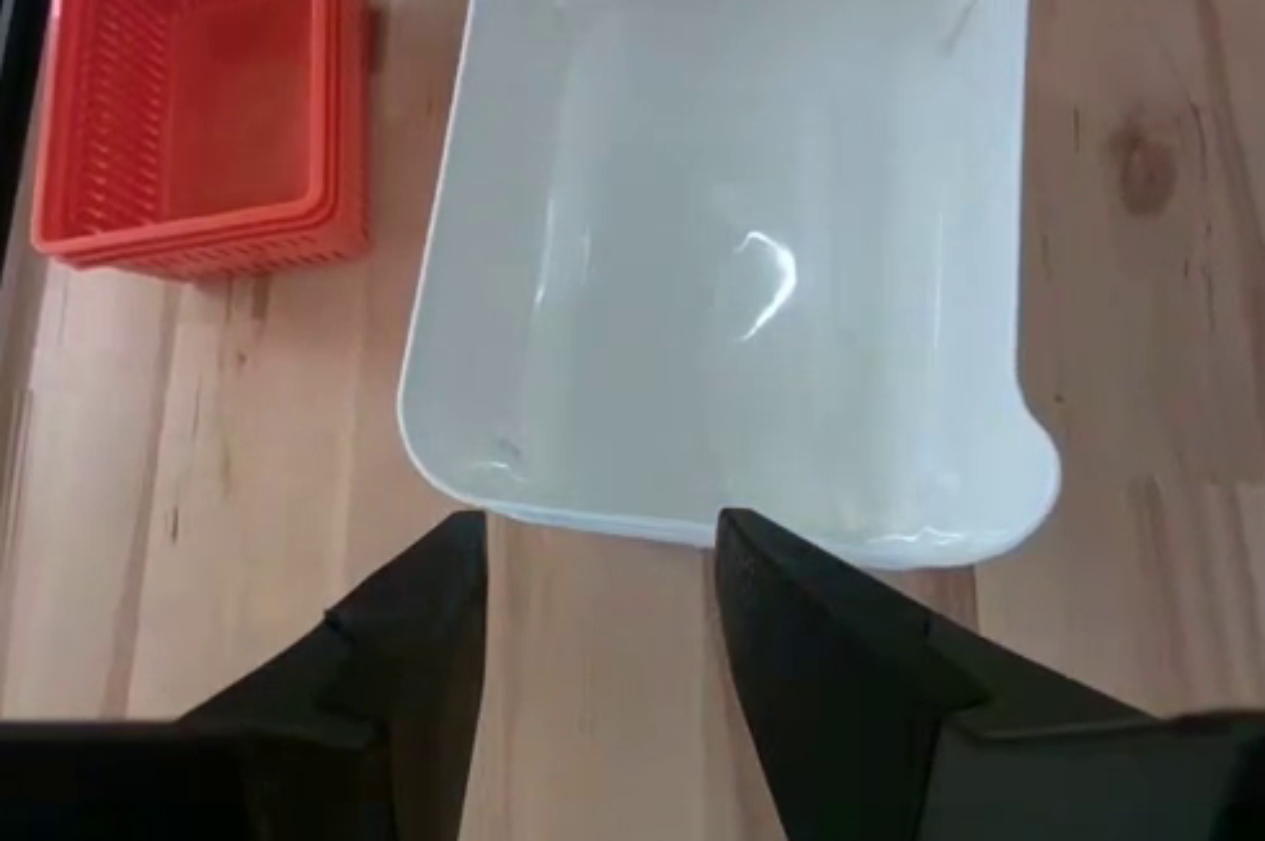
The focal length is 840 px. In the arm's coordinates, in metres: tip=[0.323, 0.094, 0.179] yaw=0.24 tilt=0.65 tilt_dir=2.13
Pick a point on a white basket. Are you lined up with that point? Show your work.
White basket: pixel (716, 334)
Spot straight below the gripper: (697, 600)
Error right in the image ≈ 0.011 m
Error up in the image ≈ 0.096 m
Image right, in the arm's axes = (cos(yaw), sin(yaw)) = (cos(0.24), sin(0.24)) = (0.971, 0.238)
Image up, in the arm's axes = (-sin(yaw), cos(yaw)) = (-0.238, 0.971)
Move = error right * image right + error up * image up = 0.011 * (0.971, 0.238) + 0.096 * (-0.238, 0.971) = (-0.012, 0.096) m
New position = tip + move = (0.323, 0.094) + (-0.012, 0.096) = (0.311, 0.190) m
Distance to move = sqrt((-0.012)^2 + 0.096^2) = 0.097 m
Lined up (within 0.02 m)? 0.097 >= 0.02, so no
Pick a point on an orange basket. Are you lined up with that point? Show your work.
Orange basket: pixel (205, 140)
Spot straight below the gripper: (697, 600)
Error right in the image ≈ -0.205 m
Error up in the image ≈ 0.201 m
Image right, in the arm's axes = (cos(yaw), sin(yaw)) = (cos(0.24), sin(0.24)) = (0.971, 0.238)
Image up, in the arm's axes = (-sin(yaw), cos(yaw)) = (-0.238, 0.971)
Move = error right * image right + error up * image up = -0.205 * (0.971, 0.238) + 0.201 * (-0.238, 0.971) = (-0.247, 0.146) m
New position = tip + move = (0.323, 0.094) + (-0.247, 0.146) = (0.076, 0.240) m
Distance to move = sqrt((-0.247)^2 + 0.146^2) = 0.287 m
Lined up (within 0.02 m)? 0.287 >= 0.02, so no
